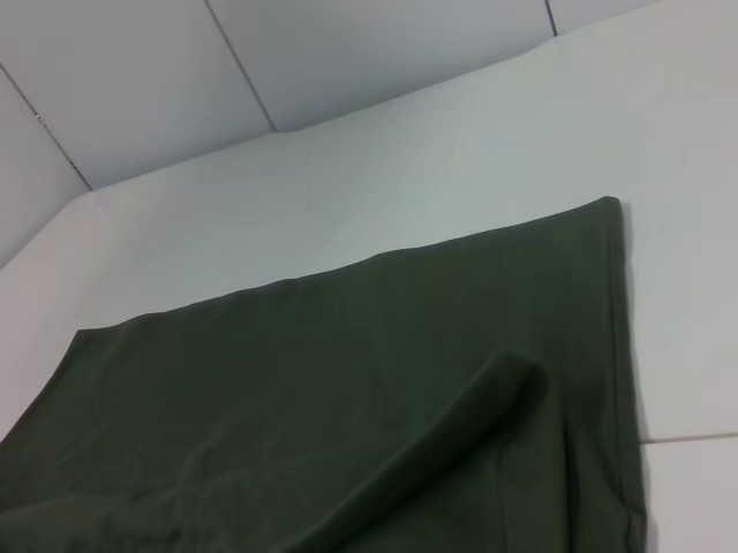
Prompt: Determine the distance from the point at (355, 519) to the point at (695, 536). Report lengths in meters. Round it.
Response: Close to 0.15 m.

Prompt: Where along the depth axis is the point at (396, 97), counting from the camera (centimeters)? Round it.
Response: Estimated at 88 cm.

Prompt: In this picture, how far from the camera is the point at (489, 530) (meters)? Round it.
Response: The depth is 0.32 m.

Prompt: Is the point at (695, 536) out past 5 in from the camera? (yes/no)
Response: Yes.

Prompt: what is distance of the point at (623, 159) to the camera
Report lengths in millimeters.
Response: The depth is 536 mm.

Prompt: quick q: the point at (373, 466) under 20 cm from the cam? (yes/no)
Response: No.

